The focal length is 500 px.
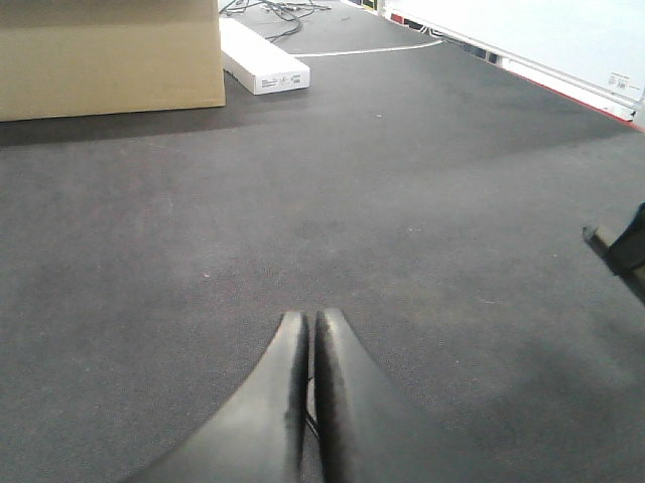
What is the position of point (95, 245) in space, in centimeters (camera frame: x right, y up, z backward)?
(-26.7, -3.2, -62.0)

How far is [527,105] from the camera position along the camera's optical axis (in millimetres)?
1084

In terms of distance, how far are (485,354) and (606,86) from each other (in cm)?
85.2

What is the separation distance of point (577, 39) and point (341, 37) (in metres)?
0.697

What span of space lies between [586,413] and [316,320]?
42.3 centimetres

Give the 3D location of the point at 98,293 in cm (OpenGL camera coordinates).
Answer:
(-23.1, -8.1, -54.4)

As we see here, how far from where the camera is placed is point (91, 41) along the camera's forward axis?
0.892 metres

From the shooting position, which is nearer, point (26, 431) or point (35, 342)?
point (26, 431)

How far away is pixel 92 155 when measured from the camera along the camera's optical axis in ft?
2.718

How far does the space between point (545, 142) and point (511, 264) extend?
411 millimetres

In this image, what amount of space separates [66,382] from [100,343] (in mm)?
49

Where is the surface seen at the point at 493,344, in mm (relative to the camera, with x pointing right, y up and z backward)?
(180, -124, -494)

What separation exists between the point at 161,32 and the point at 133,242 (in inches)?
18.66

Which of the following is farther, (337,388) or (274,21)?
(274,21)

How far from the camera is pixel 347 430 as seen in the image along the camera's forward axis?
0.229 feet

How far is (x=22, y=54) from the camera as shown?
0.874 metres

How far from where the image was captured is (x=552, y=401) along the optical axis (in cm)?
43.9

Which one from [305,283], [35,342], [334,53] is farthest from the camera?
[334,53]

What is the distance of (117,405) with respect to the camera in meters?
0.425

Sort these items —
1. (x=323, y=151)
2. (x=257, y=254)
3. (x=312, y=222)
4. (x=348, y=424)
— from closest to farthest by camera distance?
(x=348, y=424), (x=257, y=254), (x=312, y=222), (x=323, y=151)

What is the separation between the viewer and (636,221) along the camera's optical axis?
0.411m

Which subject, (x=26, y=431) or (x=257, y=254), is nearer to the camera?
(x=26, y=431)

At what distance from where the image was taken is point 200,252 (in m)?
0.613
